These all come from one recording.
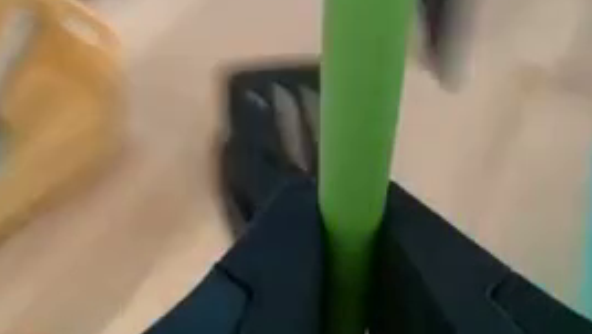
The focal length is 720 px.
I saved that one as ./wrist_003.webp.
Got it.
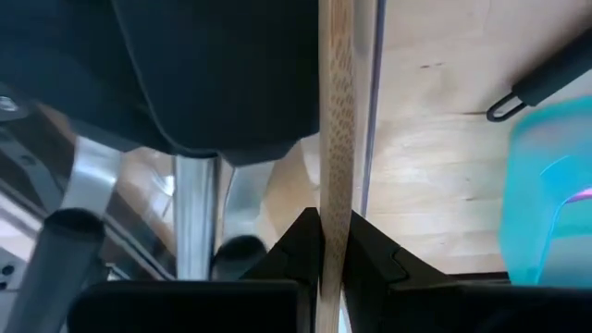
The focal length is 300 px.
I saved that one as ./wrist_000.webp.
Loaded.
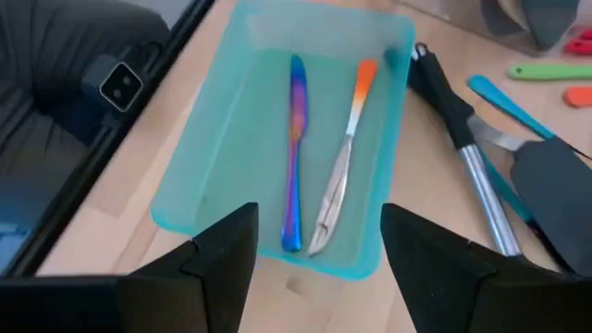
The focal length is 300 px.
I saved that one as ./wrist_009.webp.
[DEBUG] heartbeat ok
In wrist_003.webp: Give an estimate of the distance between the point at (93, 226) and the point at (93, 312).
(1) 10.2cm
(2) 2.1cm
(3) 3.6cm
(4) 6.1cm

(4)

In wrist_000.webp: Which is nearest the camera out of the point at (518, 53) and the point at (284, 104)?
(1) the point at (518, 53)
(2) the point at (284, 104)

(2)

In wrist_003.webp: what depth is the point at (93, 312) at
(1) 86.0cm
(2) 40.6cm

(2)

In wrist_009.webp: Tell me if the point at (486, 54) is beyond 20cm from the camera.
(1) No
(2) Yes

(2)

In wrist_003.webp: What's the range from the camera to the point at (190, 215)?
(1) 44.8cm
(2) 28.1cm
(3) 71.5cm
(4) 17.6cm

(1)

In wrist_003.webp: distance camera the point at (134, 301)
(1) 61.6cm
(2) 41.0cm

(2)

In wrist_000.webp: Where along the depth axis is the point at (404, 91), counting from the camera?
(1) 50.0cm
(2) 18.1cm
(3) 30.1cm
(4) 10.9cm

(2)

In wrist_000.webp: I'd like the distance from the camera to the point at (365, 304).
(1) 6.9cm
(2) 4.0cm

(1)

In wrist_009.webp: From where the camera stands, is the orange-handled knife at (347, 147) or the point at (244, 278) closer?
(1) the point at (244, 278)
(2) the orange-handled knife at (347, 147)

(1)

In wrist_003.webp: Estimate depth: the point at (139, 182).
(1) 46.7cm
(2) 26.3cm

(1)

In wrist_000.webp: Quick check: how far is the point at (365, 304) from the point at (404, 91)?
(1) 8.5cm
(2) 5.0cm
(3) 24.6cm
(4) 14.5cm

(4)

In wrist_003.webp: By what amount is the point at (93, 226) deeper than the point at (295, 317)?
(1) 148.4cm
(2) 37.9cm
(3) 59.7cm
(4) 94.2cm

(2)

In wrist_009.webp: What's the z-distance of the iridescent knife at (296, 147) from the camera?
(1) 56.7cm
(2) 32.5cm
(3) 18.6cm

(2)

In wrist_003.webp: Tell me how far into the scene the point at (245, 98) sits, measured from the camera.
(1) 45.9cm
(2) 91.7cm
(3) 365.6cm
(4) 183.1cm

(1)

